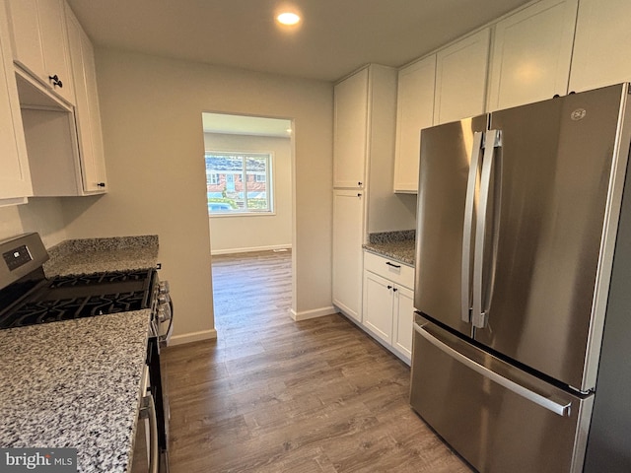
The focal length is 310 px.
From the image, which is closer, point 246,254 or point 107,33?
point 107,33

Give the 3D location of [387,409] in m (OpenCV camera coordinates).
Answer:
(0.48, 1.14, 2.07)

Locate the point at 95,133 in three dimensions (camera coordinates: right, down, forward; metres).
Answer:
(-1.54, -0.72, 2.19)

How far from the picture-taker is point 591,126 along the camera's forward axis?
1083 mm

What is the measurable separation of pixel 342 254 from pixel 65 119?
2403 mm

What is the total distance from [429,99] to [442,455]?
2377mm

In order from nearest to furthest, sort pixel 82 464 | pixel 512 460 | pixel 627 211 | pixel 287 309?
pixel 82 464 → pixel 627 211 → pixel 512 460 → pixel 287 309

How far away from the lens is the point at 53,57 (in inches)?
57.3

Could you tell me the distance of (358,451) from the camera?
1739 millimetres

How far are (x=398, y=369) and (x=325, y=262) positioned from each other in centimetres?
132

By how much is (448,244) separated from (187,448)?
1813mm

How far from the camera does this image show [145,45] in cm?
228

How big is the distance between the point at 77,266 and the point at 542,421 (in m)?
2.63

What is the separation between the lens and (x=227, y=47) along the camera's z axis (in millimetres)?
2295

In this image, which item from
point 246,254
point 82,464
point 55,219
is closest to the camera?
point 82,464

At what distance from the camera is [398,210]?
9.78 feet

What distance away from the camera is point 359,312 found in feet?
10.00

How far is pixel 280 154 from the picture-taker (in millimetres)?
6879

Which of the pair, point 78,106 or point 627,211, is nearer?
point 627,211

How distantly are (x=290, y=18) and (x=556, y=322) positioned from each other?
208 cm

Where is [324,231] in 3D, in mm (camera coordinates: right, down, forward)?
(100, -58, 3355)

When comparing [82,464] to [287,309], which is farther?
[287,309]

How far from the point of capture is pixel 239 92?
9.04 feet
